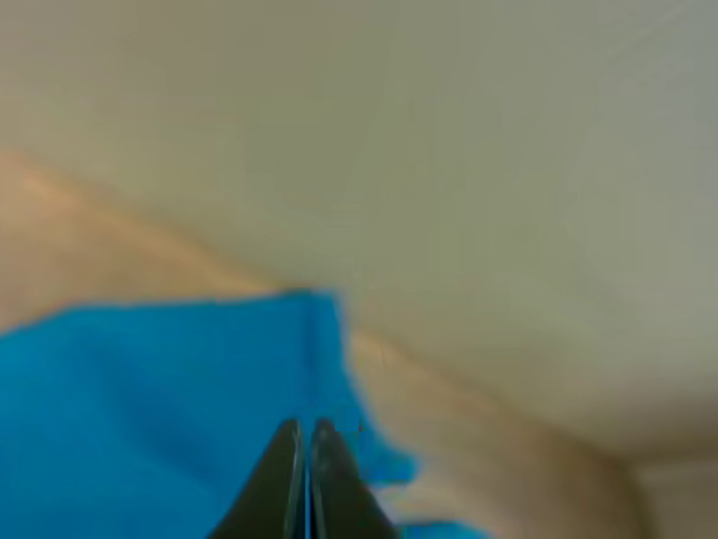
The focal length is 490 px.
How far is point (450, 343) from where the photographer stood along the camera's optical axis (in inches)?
18.59

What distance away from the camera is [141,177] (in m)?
0.285

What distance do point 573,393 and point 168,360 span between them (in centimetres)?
47.6

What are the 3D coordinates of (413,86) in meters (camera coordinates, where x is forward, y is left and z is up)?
(0.253, -0.027, 0.094)

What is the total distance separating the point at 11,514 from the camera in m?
0.186

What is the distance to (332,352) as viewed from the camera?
39.2cm

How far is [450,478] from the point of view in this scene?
1.423 feet

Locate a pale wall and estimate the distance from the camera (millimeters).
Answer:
(507,150), 291 millimeters

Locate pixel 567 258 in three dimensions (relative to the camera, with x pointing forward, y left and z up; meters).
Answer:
(0.377, -0.154, 0.008)

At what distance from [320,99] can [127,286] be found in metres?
0.158

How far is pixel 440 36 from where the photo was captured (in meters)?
0.233

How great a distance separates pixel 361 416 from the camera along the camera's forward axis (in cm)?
38.2

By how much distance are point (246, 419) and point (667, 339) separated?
0.411m

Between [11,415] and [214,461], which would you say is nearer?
[11,415]

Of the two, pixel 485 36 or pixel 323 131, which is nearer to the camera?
pixel 485 36

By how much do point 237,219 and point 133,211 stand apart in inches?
2.66

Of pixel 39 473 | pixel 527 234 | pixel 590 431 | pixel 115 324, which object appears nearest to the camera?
pixel 39 473

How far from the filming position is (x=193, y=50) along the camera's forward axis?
22.7 centimetres
